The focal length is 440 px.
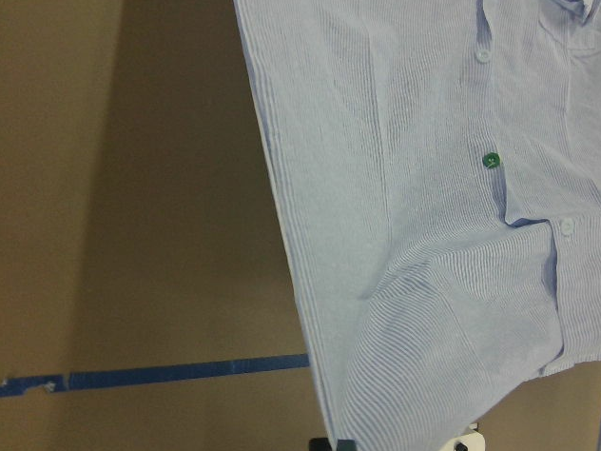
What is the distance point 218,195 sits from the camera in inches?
10.88

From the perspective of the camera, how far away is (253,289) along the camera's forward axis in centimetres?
29.3

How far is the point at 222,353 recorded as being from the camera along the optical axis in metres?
0.285

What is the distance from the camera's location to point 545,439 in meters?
0.474

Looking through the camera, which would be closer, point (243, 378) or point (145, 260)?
point (145, 260)

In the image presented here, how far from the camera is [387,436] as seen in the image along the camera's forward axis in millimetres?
193

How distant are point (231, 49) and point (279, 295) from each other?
0.162 meters

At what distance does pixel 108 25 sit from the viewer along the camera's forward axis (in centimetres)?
23.9

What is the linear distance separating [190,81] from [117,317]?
144 mm

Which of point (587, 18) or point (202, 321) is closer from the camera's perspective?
point (202, 321)

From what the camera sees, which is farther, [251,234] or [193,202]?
[251,234]

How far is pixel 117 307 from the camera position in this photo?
0.252 m

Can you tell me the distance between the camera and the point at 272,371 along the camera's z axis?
304mm

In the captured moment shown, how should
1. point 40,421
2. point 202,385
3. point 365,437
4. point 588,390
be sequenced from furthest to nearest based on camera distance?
point 588,390 > point 202,385 > point 40,421 > point 365,437

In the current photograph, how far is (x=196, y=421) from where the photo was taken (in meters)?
0.278

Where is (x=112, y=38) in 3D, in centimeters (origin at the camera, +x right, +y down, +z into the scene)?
(-10.2, -10.1, 24.0)

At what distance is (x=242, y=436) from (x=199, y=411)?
0.038 meters

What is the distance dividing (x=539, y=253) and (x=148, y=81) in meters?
0.302

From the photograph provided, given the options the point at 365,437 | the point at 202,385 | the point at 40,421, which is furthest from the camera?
the point at 202,385

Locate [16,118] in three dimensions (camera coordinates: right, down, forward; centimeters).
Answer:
(-14.2, -5.3, 22.1)

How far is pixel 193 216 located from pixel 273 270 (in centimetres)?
6.6

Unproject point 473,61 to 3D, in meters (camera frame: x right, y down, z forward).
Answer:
(0.140, -0.133, 0.358)

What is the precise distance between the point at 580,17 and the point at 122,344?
1.668 feet
